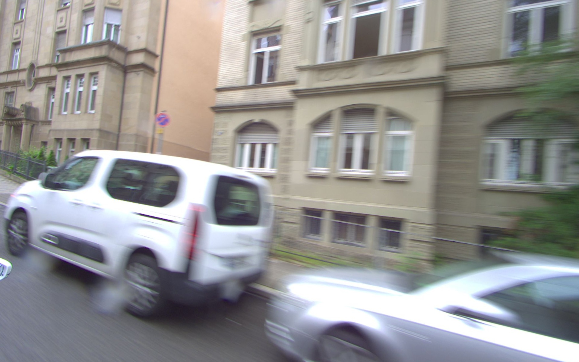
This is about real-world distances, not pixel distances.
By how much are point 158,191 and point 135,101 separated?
13611 millimetres

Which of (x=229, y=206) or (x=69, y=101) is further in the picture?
(x=69, y=101)

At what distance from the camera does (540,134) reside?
7800 mm

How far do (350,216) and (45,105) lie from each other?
64.9ft

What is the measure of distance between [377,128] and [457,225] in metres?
3.41

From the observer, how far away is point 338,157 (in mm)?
8996

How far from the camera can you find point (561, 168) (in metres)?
7.65

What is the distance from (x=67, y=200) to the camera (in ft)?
13.1

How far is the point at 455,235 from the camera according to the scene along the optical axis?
8.26 meters

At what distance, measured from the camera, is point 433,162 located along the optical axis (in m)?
7.66

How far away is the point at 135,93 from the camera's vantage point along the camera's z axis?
48.2 feet

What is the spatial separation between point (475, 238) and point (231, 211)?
703 cm

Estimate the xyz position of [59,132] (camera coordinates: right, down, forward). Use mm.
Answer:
(-11884, -2781, 15319)

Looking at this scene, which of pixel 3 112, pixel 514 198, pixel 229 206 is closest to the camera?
pixel 229 206

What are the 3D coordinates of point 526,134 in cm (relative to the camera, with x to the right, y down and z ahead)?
(533, -118, 671)

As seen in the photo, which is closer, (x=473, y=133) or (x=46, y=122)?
(x=473, y=133)

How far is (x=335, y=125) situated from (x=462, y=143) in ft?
11.8

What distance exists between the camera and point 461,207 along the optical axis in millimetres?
8280

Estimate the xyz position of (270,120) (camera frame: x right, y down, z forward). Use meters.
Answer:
(-0.76, -2.50, 11.23)

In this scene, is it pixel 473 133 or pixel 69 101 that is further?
pixel 69 101

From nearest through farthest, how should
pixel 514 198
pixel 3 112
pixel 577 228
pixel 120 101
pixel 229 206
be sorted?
pixel 229 206, pixel 577 228, pixel 514 198, pixel 120 101, pixel 3 112

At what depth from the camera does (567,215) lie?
639 centimetres

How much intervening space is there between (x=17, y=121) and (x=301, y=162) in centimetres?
1900
